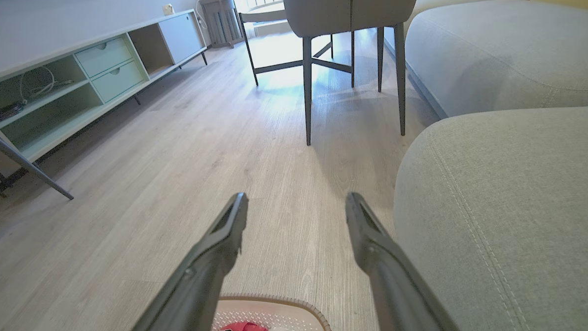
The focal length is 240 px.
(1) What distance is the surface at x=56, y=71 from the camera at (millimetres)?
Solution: 1319 mm.
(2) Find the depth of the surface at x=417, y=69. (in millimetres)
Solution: 1137 mm.
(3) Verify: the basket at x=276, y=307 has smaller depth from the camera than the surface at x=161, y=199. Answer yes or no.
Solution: Yes.
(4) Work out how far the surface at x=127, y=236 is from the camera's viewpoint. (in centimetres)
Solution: 82 cm.
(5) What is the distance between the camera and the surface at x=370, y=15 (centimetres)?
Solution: 74 cm.
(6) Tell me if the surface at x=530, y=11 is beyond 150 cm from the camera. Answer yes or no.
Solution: No.
